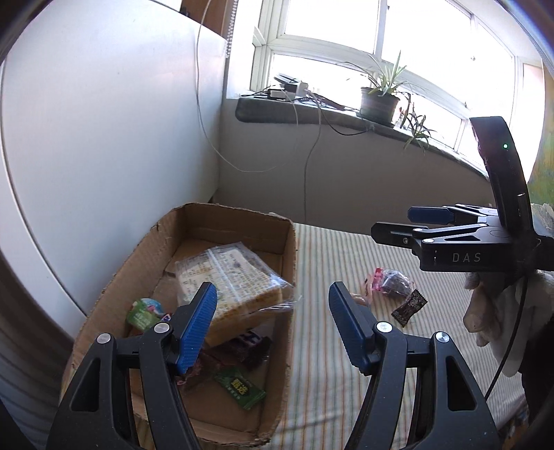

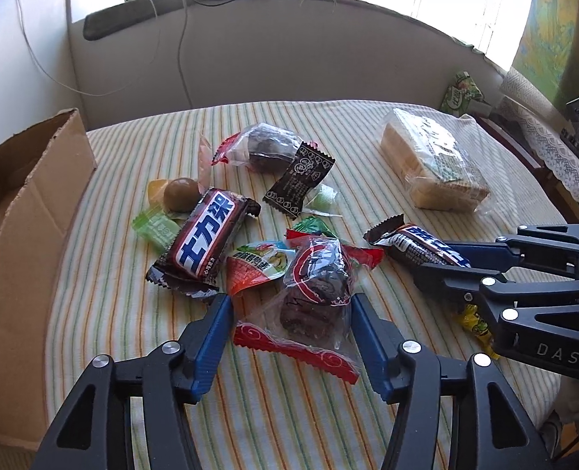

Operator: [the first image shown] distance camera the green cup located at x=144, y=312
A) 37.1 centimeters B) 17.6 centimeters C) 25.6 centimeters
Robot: B)
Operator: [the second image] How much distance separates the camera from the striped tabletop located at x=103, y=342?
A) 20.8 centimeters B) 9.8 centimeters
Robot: B)
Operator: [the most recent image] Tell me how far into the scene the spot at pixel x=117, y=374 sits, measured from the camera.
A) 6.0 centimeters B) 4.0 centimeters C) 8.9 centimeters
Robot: A)
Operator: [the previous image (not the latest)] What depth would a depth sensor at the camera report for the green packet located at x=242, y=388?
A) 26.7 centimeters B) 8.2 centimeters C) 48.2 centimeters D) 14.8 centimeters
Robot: D)
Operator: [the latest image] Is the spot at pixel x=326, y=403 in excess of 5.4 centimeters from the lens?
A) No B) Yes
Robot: B)
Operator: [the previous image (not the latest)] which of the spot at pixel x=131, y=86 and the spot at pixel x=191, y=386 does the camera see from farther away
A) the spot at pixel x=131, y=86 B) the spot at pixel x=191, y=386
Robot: A)
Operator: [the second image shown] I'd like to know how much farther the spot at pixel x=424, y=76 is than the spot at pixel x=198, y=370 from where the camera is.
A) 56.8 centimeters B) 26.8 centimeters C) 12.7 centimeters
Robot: A)
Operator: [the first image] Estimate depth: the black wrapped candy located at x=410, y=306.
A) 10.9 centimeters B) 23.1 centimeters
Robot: B)
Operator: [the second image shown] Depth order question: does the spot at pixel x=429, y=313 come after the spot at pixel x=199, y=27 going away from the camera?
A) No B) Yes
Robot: A)
